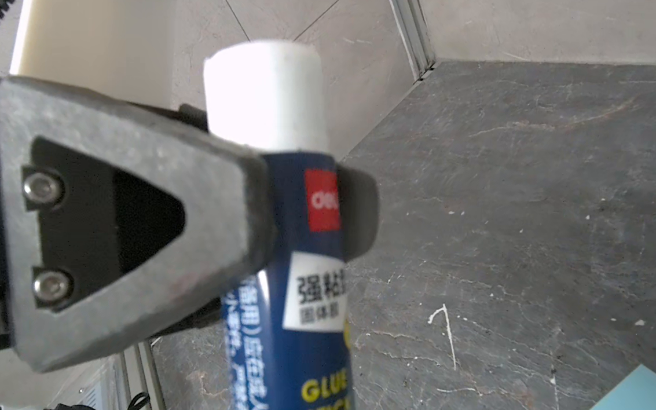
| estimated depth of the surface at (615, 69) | 52.7 cm. |
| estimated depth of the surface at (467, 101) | 64.3 cm. |
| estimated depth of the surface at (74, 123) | 7.9 cm. |
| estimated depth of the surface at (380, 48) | 79.3 cm. |
